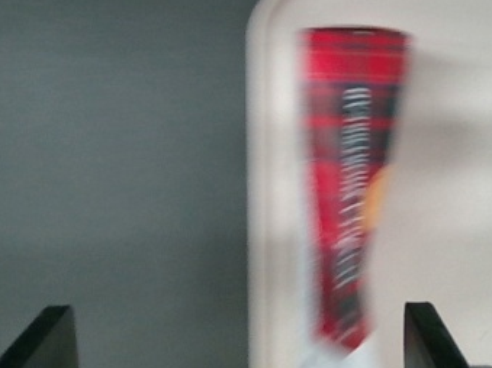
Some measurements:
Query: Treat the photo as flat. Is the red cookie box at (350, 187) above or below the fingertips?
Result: Above.
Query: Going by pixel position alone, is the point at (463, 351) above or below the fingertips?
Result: Below.
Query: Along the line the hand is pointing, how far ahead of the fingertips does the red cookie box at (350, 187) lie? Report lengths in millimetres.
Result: 43 mm.
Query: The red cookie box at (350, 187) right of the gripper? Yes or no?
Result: yes
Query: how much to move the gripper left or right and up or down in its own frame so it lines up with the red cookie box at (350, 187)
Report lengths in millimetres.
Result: Right 39 mm / up 25 mm.
